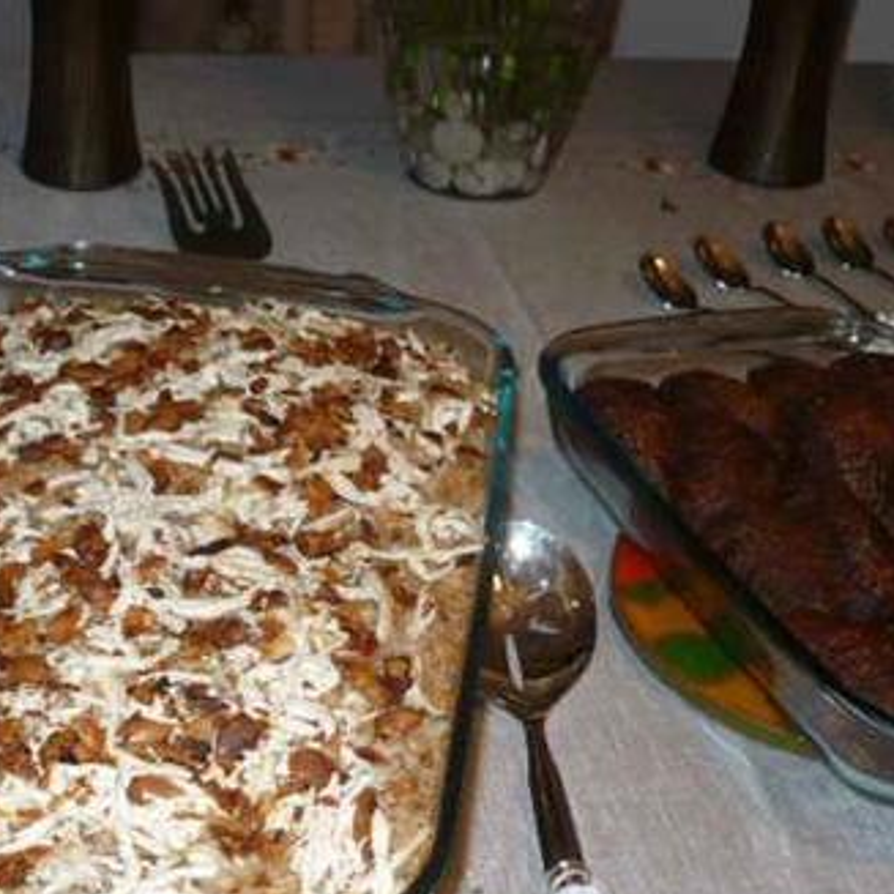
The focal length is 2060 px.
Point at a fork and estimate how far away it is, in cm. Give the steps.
Location: (211, 206)
Endpoints: (168, 154), (261, 258)
Span in the image = √((261 − 168)² + (258 − 154)²) = 140 px
Physical span ≈ 6.8 cm
Distance from the camera = focal length × physical span ÷ span in the image = 2060 × 6.8 ÷ 140 = 100.1 cm
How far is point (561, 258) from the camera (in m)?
1.030
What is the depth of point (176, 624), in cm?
64.9
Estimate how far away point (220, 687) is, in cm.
63.0
